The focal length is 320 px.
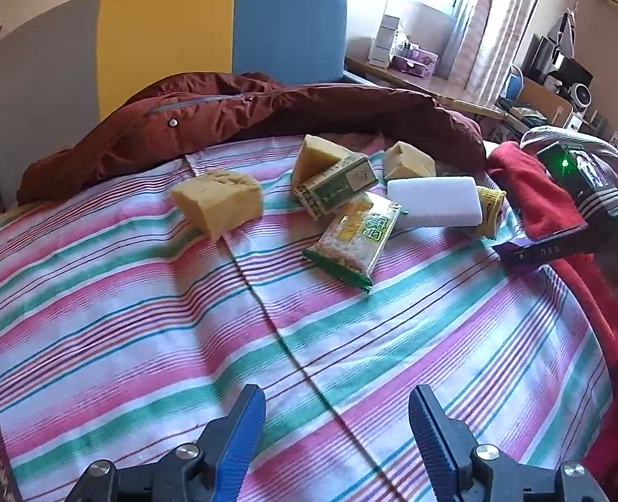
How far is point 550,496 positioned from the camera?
4.3cm

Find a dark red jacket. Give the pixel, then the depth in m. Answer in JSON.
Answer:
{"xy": [262, 109], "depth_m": 0.398}

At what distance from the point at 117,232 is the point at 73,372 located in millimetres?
140

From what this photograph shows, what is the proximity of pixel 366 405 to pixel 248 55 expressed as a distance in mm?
917

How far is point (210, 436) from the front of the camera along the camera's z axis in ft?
0.26

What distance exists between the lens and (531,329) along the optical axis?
23.8cm

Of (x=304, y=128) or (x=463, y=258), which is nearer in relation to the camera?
(x=463, y=258)

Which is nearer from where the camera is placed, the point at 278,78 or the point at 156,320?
the point at 156,320

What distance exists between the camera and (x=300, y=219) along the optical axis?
300 millimetres

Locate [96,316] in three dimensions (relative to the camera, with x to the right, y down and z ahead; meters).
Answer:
(-0.161, 0.040, 0.194)

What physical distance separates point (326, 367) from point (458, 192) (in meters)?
0.22

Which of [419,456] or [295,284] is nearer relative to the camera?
[419,456]

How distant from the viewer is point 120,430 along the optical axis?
0.459 ft

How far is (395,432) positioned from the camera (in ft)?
0.52

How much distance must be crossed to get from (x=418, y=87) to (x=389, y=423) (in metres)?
1.04

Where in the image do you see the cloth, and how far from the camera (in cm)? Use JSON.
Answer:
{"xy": [190, 318], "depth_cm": 21.5}

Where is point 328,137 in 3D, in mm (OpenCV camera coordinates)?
(27, -176, 460)

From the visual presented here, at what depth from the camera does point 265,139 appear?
16.72 inches

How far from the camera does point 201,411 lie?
163 mm
